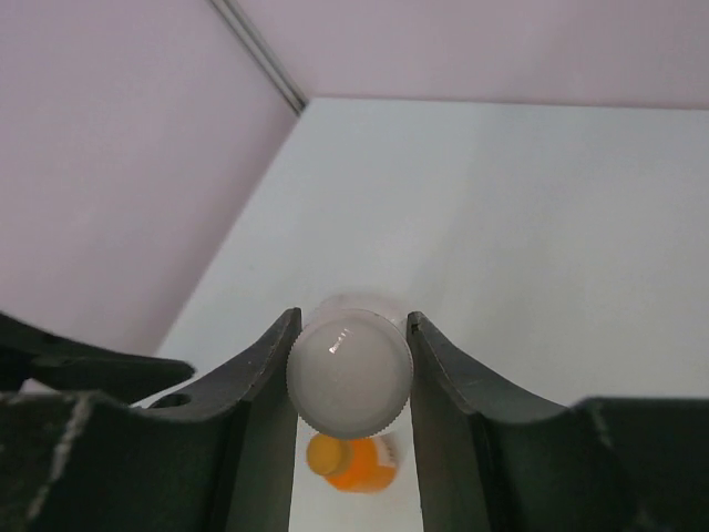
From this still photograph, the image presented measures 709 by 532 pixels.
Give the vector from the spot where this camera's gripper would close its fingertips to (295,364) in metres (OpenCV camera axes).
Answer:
(-0.015, 0.007, -0.041)

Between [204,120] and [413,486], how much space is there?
27.01 inches

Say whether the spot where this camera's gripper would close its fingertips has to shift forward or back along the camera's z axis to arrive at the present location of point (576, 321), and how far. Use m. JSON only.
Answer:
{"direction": "forward", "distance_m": 0.321}

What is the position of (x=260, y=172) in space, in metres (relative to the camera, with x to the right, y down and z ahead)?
(-0.208, -0.203, 0.913)

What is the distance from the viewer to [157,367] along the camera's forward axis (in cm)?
26.3

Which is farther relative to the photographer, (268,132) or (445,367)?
(268,132)

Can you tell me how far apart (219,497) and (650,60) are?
62.0 cm

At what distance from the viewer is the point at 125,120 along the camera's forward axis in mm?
679

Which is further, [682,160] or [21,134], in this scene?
[21,134]

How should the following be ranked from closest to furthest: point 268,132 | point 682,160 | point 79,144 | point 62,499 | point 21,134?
point 62,499
point 682,160
point 21,134
point 79,144
point 268,132

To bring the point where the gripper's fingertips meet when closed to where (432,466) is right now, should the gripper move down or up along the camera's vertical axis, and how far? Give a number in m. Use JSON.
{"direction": "down", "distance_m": 0.024}

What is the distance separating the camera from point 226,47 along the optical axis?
2.547ft

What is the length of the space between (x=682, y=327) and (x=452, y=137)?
400 mm

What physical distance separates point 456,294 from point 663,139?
1.013 ft

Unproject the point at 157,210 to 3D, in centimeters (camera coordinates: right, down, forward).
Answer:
(-35.5, -10.3, 75.9)

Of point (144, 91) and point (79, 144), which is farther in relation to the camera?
point (144, 91)

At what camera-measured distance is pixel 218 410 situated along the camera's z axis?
0.216 ft

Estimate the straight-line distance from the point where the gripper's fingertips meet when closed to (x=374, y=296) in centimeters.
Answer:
45.8

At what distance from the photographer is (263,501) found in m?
0.08

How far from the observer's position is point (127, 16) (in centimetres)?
64.2

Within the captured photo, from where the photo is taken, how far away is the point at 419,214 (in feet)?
2.08

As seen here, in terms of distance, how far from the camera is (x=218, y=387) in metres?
0.08

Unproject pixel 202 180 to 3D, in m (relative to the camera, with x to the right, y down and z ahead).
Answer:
(-0.296, -0.166, 0.812)

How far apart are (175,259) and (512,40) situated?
66.3 centimetres

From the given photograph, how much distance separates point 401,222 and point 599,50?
0.32 m

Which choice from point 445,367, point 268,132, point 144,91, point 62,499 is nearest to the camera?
point 62,499

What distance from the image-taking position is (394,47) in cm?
66.0
